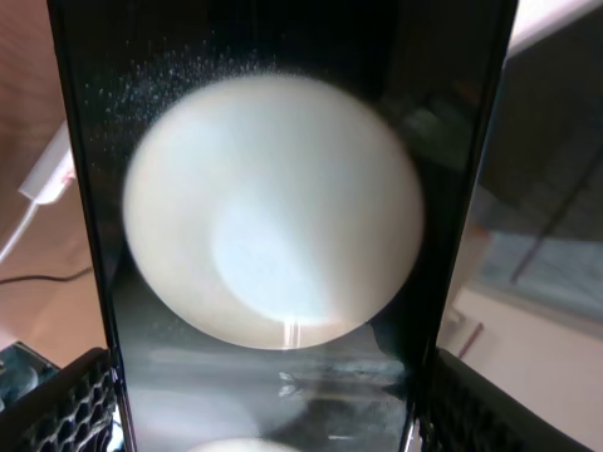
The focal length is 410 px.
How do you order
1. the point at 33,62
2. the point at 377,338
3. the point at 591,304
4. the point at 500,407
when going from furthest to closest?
the point at 591,304
the point at 33,62
the point at 377,338
the point at 500,407

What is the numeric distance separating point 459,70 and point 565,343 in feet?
9.150

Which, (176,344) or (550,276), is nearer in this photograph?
(176,344)

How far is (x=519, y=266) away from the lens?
2.924m

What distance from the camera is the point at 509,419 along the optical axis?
0.065 metres

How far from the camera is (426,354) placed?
0.302 ft

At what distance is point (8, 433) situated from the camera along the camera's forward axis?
0.184 ft

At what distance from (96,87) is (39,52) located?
1.219ft

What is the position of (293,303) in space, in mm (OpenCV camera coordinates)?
(-2, 16, 84)

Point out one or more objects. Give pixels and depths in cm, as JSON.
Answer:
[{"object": "phone", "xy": [268, 226], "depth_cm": 7.7}]

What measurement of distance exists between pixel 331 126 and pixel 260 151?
0.042ft

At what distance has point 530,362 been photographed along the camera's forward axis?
2.444 metres

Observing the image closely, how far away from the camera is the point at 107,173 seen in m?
0.072

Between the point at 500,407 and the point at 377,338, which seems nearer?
the point at 500,407

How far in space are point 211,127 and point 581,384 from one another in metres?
2.669

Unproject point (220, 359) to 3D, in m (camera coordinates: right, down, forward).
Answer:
(-0.018, 0.030, 0.089)

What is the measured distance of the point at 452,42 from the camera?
2.64 inches

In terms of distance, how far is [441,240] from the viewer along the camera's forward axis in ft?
0.266
